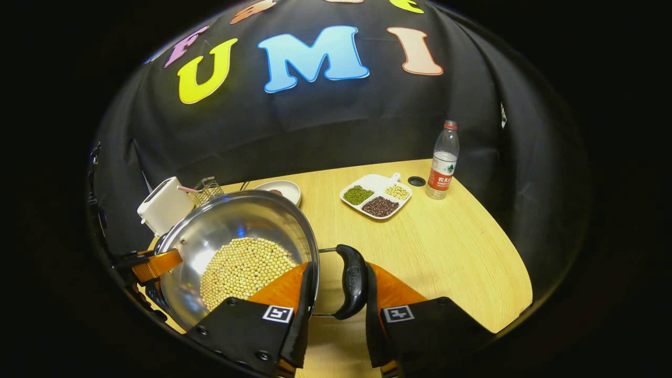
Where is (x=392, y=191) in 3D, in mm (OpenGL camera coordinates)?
(139, 5, -408)

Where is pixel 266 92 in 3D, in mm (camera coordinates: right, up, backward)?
(-218, 352, -403)

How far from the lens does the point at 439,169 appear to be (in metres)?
0.328

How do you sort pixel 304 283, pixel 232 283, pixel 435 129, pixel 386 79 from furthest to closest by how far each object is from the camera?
pixel 435 129 > pixel 386 79 > pixel 232 283 > pixel 304 283

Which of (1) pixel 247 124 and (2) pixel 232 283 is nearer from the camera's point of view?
(2) pixel 232 283

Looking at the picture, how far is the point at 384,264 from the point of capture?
0.259 meters

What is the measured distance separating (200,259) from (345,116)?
0.541 metres

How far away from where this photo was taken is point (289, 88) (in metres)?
0.404

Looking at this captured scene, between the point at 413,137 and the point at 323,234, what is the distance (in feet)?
1.543

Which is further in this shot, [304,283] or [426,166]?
[426,166]

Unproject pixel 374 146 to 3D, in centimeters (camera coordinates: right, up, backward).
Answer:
(12.5, 17.7, -54.0)

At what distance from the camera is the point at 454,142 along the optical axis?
28.2 centimetres

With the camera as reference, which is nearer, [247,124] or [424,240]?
[424,240]

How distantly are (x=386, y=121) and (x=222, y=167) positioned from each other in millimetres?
630

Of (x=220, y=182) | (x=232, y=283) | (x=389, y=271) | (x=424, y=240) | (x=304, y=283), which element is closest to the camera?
(x=304, y=283)

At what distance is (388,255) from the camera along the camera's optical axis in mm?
274

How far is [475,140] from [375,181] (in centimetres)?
51.2

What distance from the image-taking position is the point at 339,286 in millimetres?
232

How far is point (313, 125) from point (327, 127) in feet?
0.148

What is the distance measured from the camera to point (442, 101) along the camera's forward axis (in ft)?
1.409

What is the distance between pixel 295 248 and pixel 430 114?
0.606m

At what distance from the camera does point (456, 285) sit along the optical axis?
187 millimetres

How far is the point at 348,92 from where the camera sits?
426 millimetres
